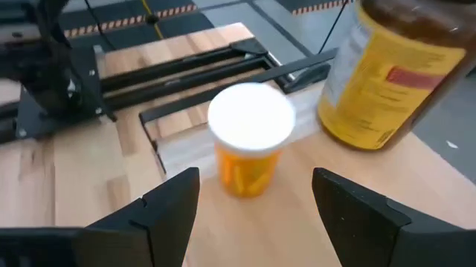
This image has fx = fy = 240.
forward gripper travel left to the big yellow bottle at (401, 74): 1.5 inches
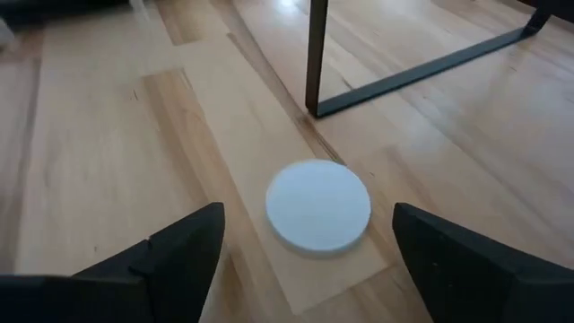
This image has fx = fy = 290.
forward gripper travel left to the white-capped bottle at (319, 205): 0.7 inches
